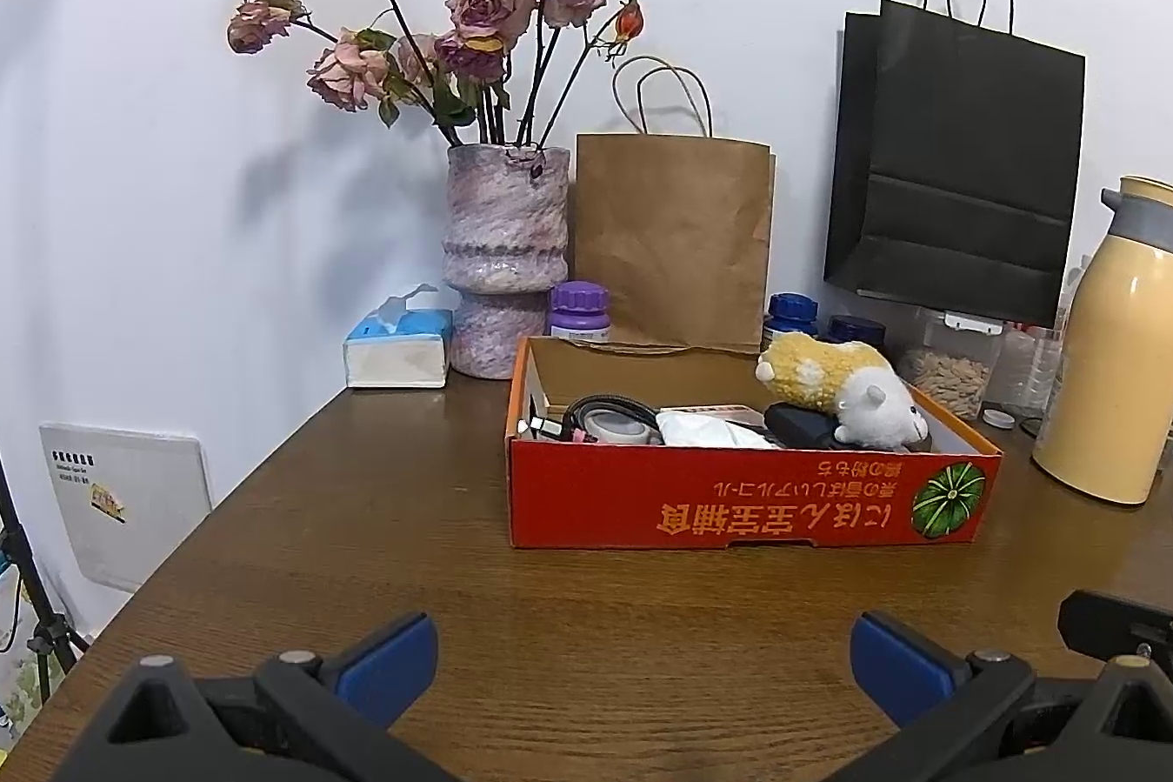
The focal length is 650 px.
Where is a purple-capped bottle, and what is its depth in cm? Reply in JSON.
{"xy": [579, 314], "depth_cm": 62.0}
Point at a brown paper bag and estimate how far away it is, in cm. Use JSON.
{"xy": [671, 216], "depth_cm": 63.0}
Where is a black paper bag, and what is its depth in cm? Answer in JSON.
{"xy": [956, 164], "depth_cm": 56.7}
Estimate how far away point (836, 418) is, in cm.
47.7
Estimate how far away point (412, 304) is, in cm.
69.8
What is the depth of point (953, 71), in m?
0.532
